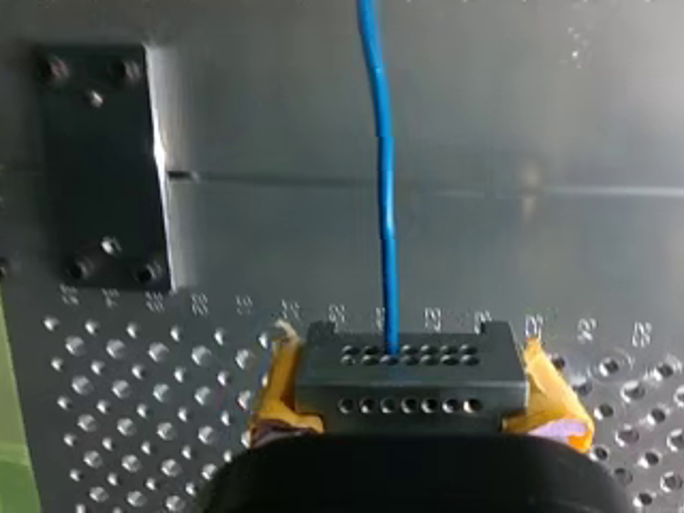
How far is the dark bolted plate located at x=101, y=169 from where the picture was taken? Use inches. roughly 10.1 in
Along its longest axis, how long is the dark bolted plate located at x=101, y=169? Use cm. roughly 9.5 cm
